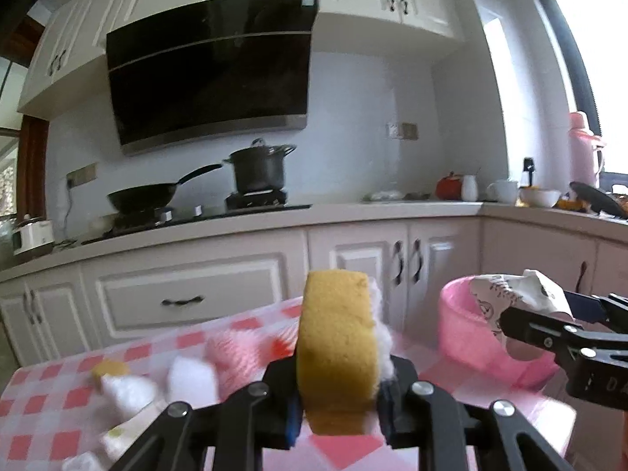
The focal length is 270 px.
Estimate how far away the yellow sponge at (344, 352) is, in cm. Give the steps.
True size ≈ 2.5 cm
Opposite edges: (296, 352), (377, 352)
Size in pixels = 377 − 296 = 81 px
Depth = focal length × true size / size in pixels = 270 × 2.5 / 81 = 8.3 cm
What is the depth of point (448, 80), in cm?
108.7
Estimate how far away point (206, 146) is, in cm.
105.6
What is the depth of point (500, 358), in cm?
29.2
